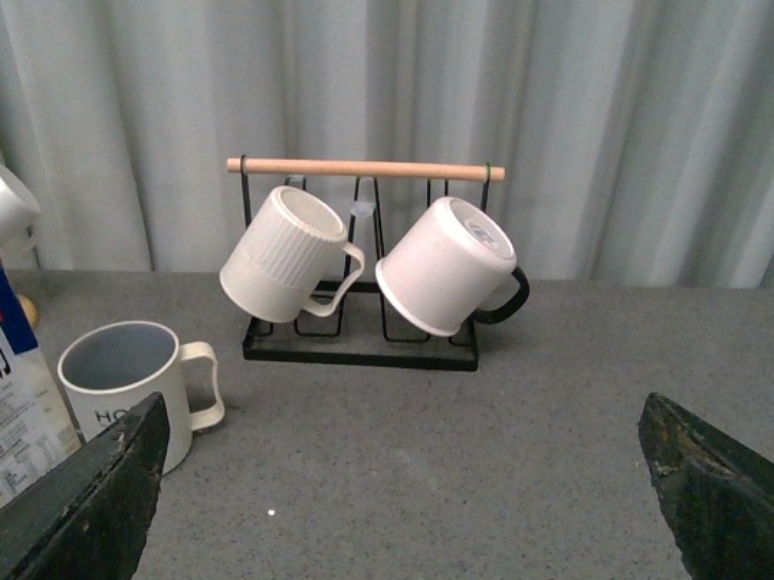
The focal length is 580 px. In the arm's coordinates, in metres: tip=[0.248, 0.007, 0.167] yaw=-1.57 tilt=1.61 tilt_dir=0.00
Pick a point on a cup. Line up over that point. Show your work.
Cup: pixel (123, 361)
Going straight down, the gripper lands: below the picture
Gap right in the picture: about -0.188 m
Gap up in the picture: about 0.286 m
Picture right, in the arm's axes = (cos(yaw), sin(yaw)) = (cos(-1.57), sin(-1.57)) = (0.001, -1.000)
Picture up, in the arm's axes = (-sin(yaw), cos(yaw)) = (1.000, 0.001)
Move = gap right * picture right + gap up * picture up = -0.188 * (0.001, -1.000) + 0.286 * (1.000, 0.001) = (0.286, 0.188) m
Goal = tip + move = (0.248, 0.007) + (0.286, 0.188) = (0.534, 0.195) m
Distance to move = sqrt(0.286^2 + 0.188^2) = 0.342 m
Lined up before the move (within 0.02 m)? 0.342 >= 0.02, so no
